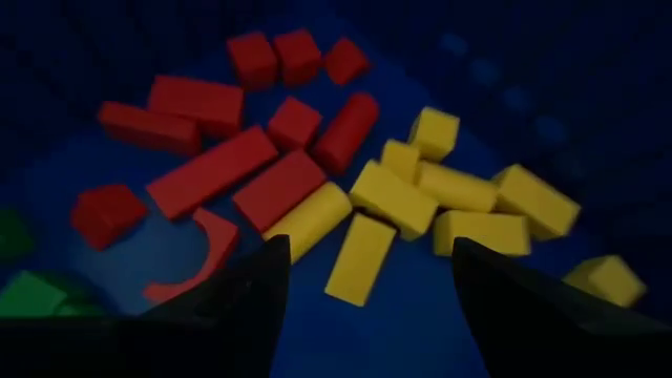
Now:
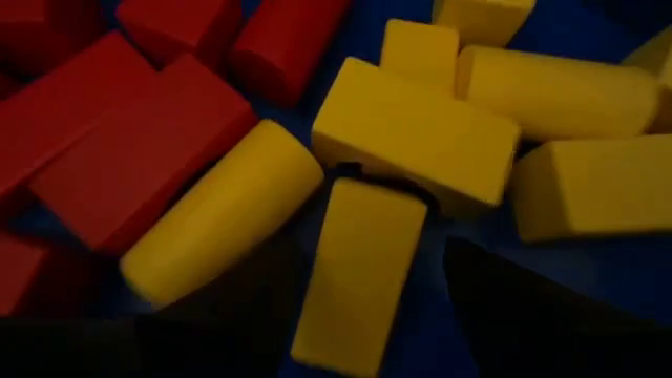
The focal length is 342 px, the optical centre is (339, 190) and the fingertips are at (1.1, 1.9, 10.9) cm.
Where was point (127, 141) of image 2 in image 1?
[273, 185]
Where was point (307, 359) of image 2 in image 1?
[333, 292]
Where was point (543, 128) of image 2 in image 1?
[448, 204]
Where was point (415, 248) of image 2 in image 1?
[388, 249]
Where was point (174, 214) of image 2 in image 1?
[291, 218]
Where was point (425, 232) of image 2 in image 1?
[394, 243]
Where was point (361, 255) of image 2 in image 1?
[364, 248]
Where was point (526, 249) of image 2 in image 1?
[436, 258]
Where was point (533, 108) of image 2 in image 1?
[445, 195]
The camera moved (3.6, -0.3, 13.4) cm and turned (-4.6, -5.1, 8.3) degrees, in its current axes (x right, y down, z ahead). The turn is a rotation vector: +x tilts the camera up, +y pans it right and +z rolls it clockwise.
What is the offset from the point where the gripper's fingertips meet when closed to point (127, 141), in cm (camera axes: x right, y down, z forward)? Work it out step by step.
Same point in image 1: (273, 185)
Lens distortion: small
Corrected for the turn = (273, 185) rotated by (4.6, 5.1, -8.3) degrees = (302, 165)
Shift in x = 302 - 127 = 175 px
Pixels from centre = 302 - 339 = -37 px
Depth = (focal length × move right - pixels from centre × move ahead) / shift = (342 × 3.6 - (-37) × 13.4) / 175 = (1231.2 - (-495.8)) / 175 = 1727 / 175 = 9.9 cm
Right of the camera = (x - centre x) × depth / focal length = (127 - 339) × 9.9 / 342 = -6.1 cm
Down from the camera = (y - centre y) × depth / focal length = (141 - 190) × 9.9 / 342 = -1.4 cm
From the fingertips = (right, down, depth) - fingertips = (-6.1, -1.4, 9.9) - (1.1, 1.9, 10.9) = (-7.2, -3.3, -1.0) cm
Between the fingers? no
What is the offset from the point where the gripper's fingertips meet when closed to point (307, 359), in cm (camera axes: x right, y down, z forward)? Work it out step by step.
Same point in image 1: (333, 292)
Lens distortion: small
Corrected for the turn = (333, 292) rotated by (4.6, 5.1, -8.3) degrees = (376, 261)
Shift in y = 261 - 359 = -98 px
Pixels from centre = 261 - 190 = 71 px
Depth = (focal length × move down - pixels from centre × move ahead) / shift = (342 × (-0.3) - 71 × 13.4) / (-98) = (-102.6 - 951.4) / (-98) = -1054 / (-98) = 10.8 cm
Right of the camera = (x - centre x) × depth / focal length = (307 - 339) × 10.8 / 342 = -1.0 cm
Down from the camera = (y - centre y) × depth / focal length = (359 - 190) × 10.8 / 342 = 5.3 cm
From the fingertips = (right, down, depth) - fingertips = (-1.0, 5.3, 10.8) - (1.1, 1.9, 10.9) = (-2.1, 3.4, -0.1) cm
Between the fingers? no
